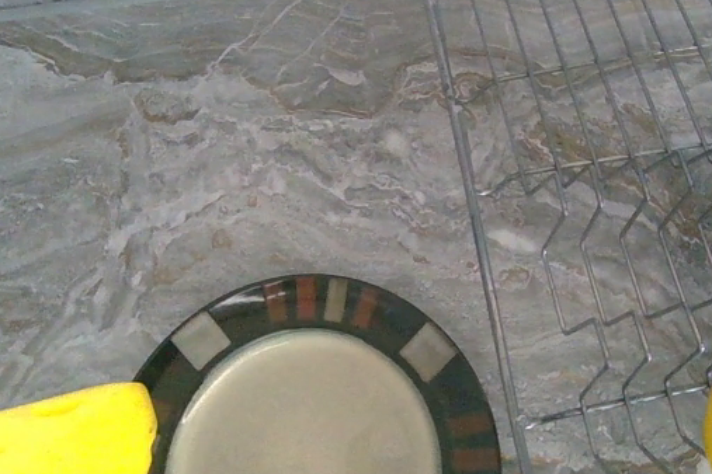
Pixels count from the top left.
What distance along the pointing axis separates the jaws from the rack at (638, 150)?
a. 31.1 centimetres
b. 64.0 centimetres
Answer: a. 31.1 centimetres
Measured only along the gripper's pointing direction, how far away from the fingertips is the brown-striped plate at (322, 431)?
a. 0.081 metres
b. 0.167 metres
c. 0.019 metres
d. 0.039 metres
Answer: b. 0.167 metres
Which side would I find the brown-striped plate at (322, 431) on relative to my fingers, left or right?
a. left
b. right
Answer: a. left
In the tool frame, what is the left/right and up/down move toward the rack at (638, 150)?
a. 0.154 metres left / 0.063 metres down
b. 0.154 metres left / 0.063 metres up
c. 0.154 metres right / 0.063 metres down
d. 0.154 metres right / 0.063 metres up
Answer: c. 0.154 metres right / 0.063 metres down
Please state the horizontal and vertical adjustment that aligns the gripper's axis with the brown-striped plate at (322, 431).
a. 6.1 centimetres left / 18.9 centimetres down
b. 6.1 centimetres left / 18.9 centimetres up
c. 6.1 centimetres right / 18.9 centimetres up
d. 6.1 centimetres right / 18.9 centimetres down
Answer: a. 6.1 centimetres left / 18.9 centimetres down
